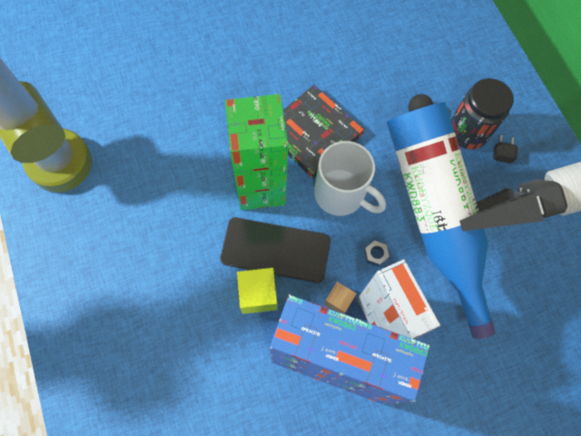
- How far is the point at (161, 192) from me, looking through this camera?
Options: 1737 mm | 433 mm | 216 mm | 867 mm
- 867 mm
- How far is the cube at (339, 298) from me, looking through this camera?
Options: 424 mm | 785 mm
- 785 mm
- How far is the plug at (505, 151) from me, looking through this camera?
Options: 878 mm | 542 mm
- 878 mm
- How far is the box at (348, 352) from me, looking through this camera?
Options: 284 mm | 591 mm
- 591 mm
